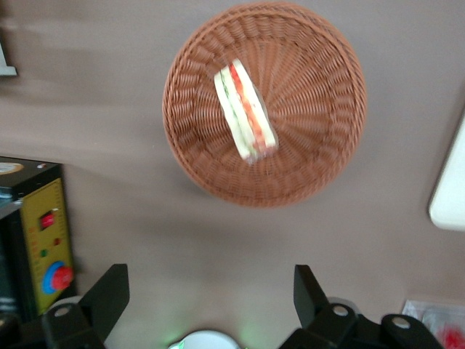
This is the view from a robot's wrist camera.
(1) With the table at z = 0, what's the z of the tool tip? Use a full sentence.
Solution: The fingertips are 13.3 inches off the table.
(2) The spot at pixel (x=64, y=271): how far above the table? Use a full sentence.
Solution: Measured up from the table, the spot at pixel (x=64, y=271) is at 2.2 inches.
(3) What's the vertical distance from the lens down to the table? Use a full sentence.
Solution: The camera is 18.6 inches above the table.
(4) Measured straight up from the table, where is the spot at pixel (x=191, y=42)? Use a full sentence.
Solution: Measured up from the table, the spot at pixel (x=191, y=42) is at 2.0 inches.
